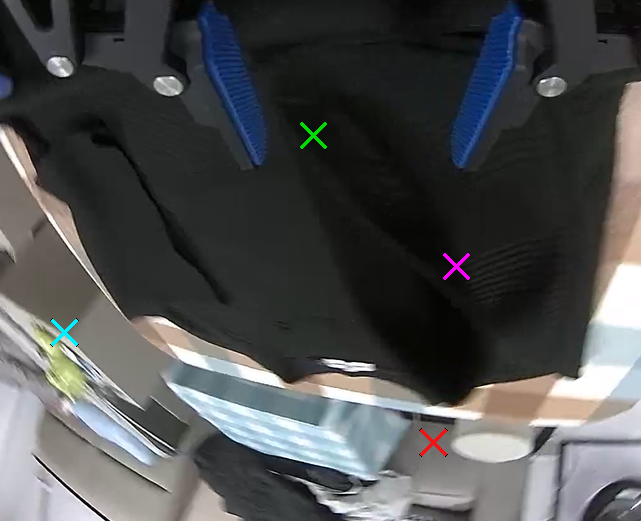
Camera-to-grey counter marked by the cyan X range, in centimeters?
Approx. 90.7 centimetres
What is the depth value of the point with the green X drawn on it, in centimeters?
Approx. 22.3 centimetres
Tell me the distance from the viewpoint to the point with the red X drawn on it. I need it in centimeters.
Approx. 152.7 centimetres
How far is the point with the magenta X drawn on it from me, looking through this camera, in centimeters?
Approx. 25.1 centimetres
